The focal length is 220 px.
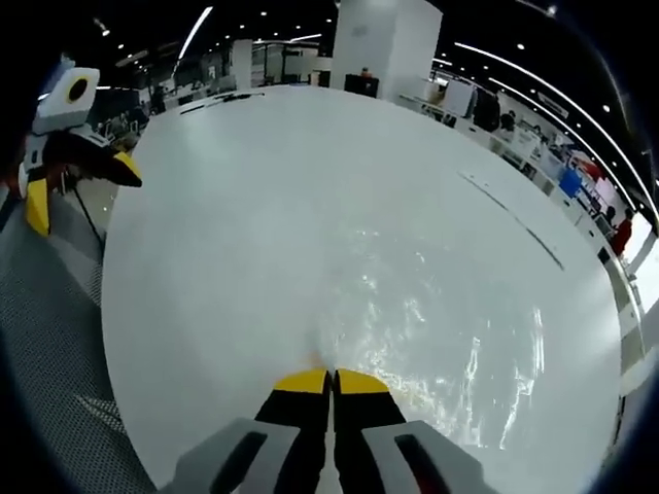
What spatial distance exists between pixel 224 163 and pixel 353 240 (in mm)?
239

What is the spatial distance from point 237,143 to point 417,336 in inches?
16.08

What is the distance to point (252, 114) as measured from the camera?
494 mm

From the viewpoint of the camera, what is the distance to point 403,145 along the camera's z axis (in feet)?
1.31

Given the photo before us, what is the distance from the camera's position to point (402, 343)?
13.8 cm

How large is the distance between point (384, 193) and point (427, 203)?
6.0 cm

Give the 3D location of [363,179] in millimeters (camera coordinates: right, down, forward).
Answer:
(44, -109, 274)

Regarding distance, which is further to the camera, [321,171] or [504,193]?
[504,193]

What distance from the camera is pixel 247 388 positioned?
0.11 metres

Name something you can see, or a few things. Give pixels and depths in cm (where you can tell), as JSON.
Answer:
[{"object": "bag", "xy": [453, 340], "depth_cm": 14.1}, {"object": "white pillar", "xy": [386, 46]}]

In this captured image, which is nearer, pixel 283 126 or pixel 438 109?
pixel 283 126

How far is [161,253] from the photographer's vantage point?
162 millimetres

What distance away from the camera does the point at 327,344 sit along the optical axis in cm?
13.4

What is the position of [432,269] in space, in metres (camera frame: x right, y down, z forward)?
(0.094, 0.007, 0.185)

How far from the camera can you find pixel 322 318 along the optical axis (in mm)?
146

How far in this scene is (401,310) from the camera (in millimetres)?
155

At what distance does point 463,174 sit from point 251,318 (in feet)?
1.48

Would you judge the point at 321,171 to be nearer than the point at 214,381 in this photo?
No
